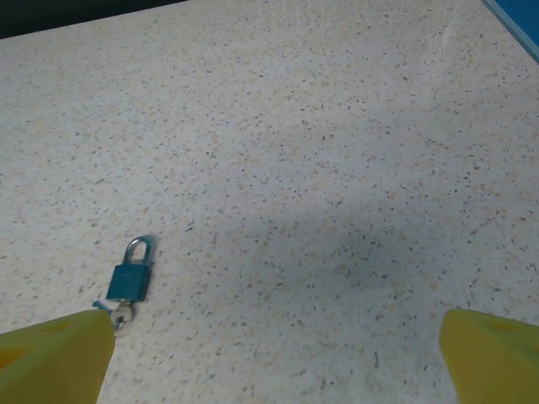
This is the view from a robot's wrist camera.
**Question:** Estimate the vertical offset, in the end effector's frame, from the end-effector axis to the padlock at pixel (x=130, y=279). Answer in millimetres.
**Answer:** down by 72 millimetres

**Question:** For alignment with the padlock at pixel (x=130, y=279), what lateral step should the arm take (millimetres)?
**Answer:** left by 97 millimetres

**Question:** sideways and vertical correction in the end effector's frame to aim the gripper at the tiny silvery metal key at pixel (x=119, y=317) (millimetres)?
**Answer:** left by 103 millimetres, down by 92 millimetres

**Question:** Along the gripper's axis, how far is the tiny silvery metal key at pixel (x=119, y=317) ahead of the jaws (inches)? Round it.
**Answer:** 4 inches

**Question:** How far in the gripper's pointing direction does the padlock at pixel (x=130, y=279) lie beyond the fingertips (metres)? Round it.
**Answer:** 0.11 metres

